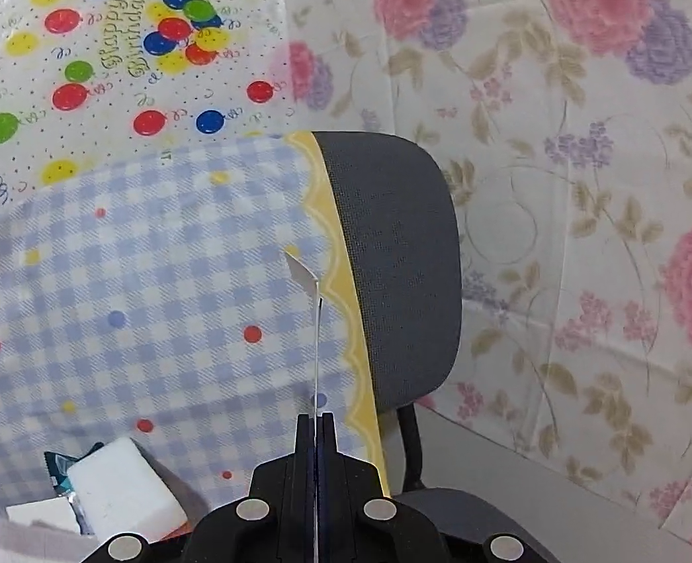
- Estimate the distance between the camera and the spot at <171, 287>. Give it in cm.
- around 32.4 cm
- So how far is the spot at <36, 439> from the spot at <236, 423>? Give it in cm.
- around 20.2 cm
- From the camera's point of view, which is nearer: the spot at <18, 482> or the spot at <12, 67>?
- the spot at <18, 482>
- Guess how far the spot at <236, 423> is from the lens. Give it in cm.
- around 34.2 cm
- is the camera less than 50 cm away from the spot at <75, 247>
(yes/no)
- yes
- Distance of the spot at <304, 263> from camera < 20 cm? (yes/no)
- no
